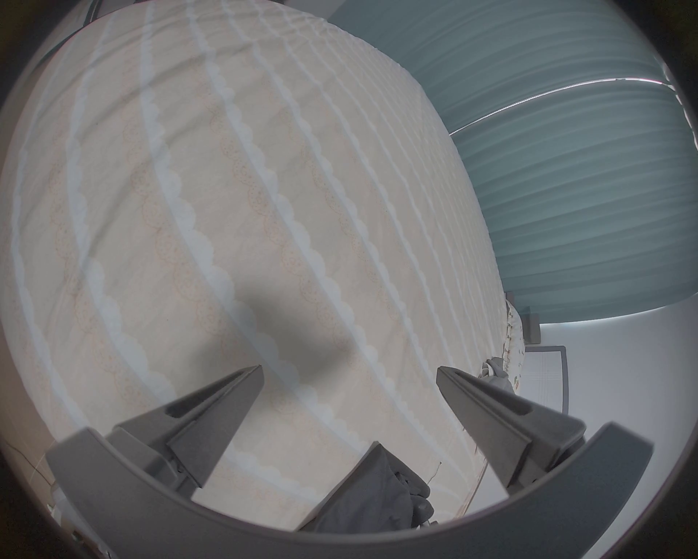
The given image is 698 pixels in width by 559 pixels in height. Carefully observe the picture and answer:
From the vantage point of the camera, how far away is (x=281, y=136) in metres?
0.159

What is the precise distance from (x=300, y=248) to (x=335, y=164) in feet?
0.388

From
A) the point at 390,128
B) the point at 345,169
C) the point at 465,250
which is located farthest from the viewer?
the point at 465,250

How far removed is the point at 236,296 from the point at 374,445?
0.231m

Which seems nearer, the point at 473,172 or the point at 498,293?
the point at 498,293

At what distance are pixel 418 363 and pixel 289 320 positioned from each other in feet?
0.692

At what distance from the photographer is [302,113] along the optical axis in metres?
0.178

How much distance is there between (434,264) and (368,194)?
18.2 centimetres

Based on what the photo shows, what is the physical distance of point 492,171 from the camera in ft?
3.239

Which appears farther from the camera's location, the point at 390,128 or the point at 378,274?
the point at 390,128

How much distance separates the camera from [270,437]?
0.388ft

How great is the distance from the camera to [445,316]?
0.336 m

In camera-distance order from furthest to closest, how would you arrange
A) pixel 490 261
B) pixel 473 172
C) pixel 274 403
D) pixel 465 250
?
pixel 473 172 → pixel 490 261 → pixel 465 250 → pixel 274 403

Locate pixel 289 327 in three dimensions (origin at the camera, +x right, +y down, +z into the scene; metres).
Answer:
(-0.047, 0.039, 0.146)

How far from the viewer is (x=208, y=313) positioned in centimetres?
10.9

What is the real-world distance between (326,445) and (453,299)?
0.350m

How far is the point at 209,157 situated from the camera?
0.114m

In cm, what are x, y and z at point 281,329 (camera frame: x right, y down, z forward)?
(-5.2, 3.9, 14.2)

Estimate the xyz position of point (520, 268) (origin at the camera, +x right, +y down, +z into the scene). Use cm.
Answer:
(135.7, -8.6, 116.5)

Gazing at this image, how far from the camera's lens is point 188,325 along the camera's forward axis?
9.9 cm

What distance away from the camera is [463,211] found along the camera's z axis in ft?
1.830

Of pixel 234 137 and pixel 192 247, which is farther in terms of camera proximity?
pixel 234 137

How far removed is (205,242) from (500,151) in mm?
1579
